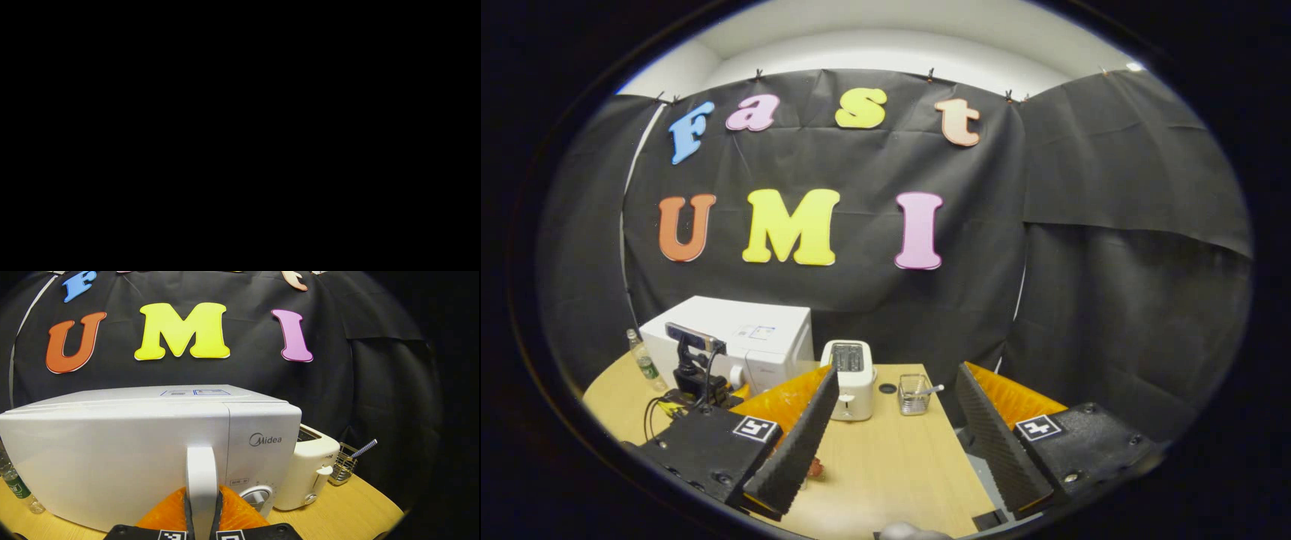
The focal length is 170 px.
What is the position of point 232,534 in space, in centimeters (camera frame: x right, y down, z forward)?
(0.1, 7.3, 5.8)

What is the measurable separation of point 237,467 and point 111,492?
0.126m

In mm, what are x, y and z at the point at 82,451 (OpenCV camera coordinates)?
(-131, 43, 85)

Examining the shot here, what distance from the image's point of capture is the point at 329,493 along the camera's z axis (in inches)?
11.39

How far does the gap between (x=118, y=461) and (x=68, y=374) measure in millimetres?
595

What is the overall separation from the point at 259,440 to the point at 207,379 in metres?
0.465

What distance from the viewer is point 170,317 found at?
0.489 meters

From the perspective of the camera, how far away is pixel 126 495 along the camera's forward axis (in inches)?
4.07

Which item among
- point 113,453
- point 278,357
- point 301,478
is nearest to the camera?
point 113,453

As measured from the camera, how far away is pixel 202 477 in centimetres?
9.6

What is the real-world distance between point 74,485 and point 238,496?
168 mm

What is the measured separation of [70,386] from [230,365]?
61.3 centimetres

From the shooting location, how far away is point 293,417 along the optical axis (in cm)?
13.7

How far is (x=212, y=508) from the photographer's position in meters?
0.094

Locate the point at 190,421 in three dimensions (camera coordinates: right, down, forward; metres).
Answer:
(-0.034, 0.013, 0.111)

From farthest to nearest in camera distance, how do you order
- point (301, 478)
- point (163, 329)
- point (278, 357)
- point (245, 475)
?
point (278, 357)
point (163, 329)
point (301, 478)
point (245, 475)

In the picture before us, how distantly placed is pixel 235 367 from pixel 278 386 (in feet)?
0.622

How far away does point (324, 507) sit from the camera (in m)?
0.243

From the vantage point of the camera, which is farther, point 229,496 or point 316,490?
point 316,490

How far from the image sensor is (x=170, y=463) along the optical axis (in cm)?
11.1

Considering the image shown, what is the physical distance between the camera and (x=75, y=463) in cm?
8.2

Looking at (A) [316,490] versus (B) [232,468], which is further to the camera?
(A) [316,490]

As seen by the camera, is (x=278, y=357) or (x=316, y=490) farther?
(x=278, y=357)
